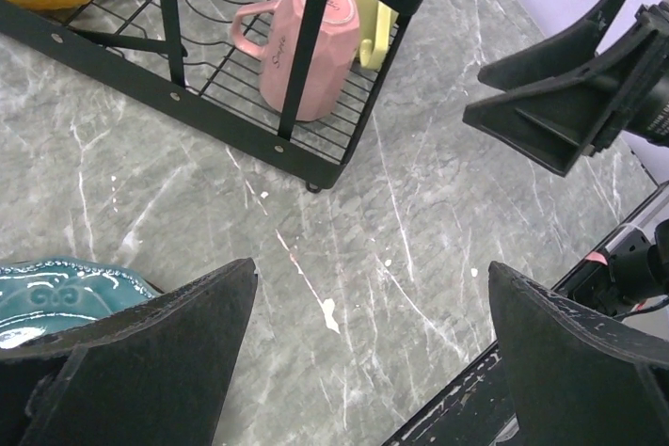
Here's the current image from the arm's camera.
Question: L/R offset to the teal plate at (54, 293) from the tips? Reply in plain English.
Answer: It's 220 mm to the left.

Question: Please find the distance between the pink mug and the gripper's fingertips. Reply in plain English.
Answer: The gap is 257 mm.

Question: how far is the teal plate in front of gripper along the direction its pointing
Reply in plain English.
Answer: I'd say 52 mm.

